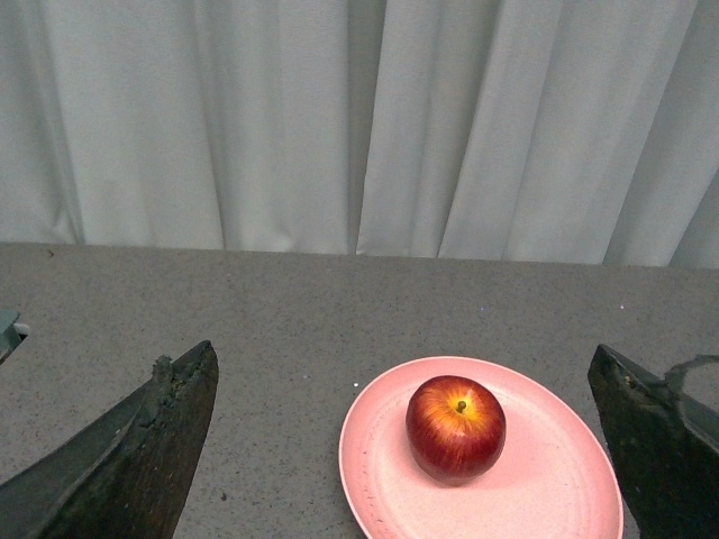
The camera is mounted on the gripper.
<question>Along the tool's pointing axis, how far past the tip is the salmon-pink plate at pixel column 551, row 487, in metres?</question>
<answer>0.153</answer>
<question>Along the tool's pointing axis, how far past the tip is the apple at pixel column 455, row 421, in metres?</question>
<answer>0.161</answer>
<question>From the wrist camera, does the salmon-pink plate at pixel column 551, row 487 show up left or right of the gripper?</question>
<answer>right</answer>
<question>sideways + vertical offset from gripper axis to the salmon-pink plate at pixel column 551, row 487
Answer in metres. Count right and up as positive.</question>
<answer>[0.150, -0.271]</answer>
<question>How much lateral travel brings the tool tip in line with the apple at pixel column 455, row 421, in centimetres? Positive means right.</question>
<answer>6.4</answer>
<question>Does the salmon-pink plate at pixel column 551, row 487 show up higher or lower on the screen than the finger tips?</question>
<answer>lower</answer>
